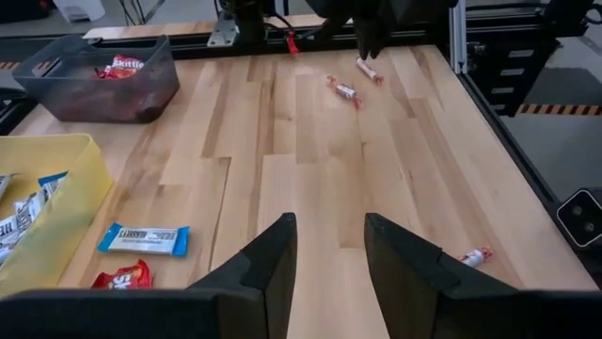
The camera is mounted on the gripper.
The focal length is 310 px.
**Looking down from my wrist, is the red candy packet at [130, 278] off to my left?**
yep

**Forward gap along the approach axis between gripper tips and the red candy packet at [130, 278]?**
14.4 cm

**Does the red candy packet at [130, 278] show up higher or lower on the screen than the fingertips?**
lower

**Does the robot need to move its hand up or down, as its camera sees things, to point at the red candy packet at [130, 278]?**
down

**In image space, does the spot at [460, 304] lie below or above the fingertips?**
below

